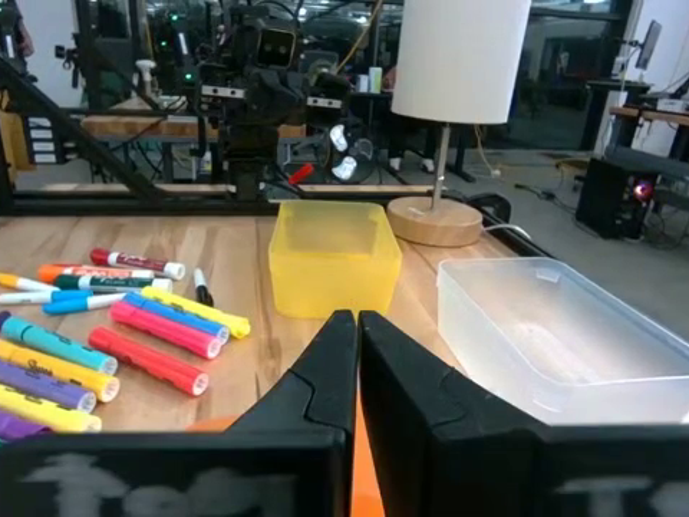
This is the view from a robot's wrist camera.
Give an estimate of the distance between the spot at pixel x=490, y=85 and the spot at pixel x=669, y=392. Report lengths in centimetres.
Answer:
41.9 cm
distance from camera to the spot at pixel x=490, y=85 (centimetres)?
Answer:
59.4 cm
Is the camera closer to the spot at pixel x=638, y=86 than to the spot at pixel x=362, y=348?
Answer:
No
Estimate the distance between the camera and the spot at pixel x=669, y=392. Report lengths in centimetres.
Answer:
30.3 cm
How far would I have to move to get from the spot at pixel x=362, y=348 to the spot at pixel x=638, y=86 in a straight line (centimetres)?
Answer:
450.7 cm
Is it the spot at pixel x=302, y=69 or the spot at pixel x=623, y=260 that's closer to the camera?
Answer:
The spot at pixel x=302, y=69
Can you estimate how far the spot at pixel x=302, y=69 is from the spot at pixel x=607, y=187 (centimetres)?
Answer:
333.7 cm
